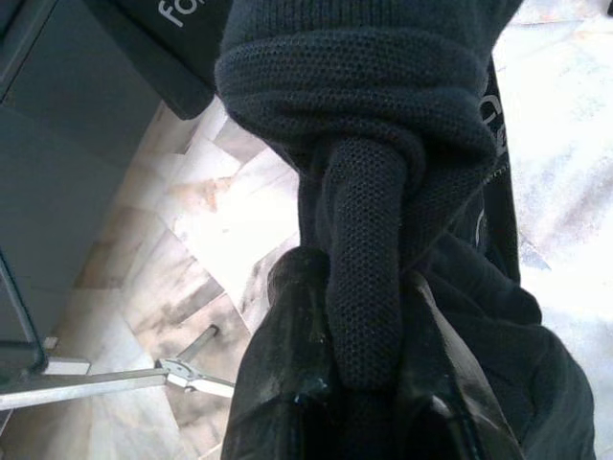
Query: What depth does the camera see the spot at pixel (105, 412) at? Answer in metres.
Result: 1.14
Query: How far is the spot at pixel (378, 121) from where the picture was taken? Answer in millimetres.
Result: 63
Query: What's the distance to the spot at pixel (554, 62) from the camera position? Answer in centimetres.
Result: 85
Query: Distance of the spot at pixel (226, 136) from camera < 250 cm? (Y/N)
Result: Y.
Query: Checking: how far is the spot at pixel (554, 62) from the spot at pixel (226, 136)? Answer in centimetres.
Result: 93
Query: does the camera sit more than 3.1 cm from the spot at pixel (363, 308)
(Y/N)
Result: Y.
